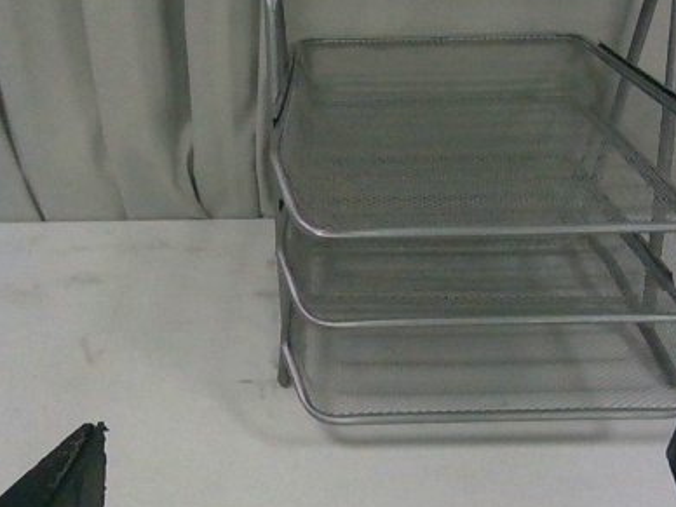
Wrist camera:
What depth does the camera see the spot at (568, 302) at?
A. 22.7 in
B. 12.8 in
A.

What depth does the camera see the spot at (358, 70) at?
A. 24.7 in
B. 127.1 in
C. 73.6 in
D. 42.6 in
A.

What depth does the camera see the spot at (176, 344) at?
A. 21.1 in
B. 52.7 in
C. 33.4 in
A.

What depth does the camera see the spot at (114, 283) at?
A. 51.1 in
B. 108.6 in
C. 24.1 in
C.

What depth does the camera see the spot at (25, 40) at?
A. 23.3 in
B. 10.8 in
A.

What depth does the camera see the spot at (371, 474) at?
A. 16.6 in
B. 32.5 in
A.

